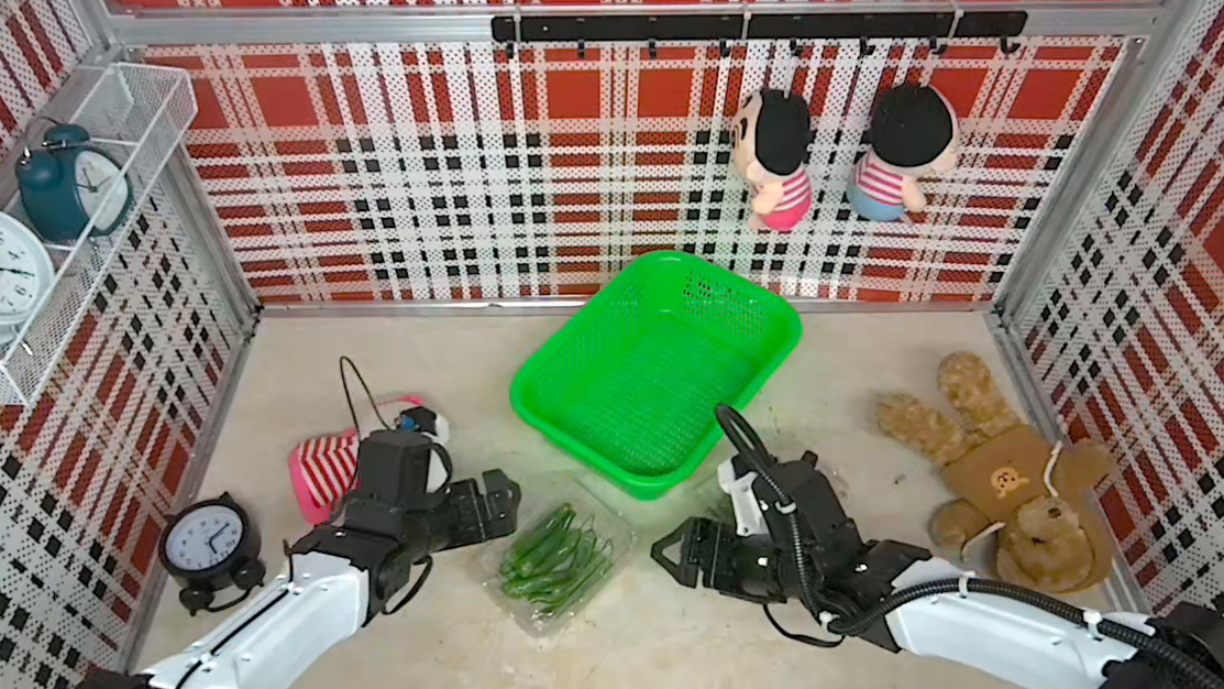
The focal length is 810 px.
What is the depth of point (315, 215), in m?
1.158
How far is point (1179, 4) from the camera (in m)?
0.881
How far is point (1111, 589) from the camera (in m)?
0.967
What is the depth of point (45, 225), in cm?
73.1
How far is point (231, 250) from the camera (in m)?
1.188
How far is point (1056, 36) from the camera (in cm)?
95.3
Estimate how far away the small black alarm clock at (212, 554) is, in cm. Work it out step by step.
Endpoints: (164, 569), (259, 539)
Real span ≈ 11.3 cm
Span in pixels = √((259 − 164)² + (569 − 539)²) = 100 px
Depth = focal length × real span / span in pixels = 810 × 11.3 / 100 = 91.5 cm
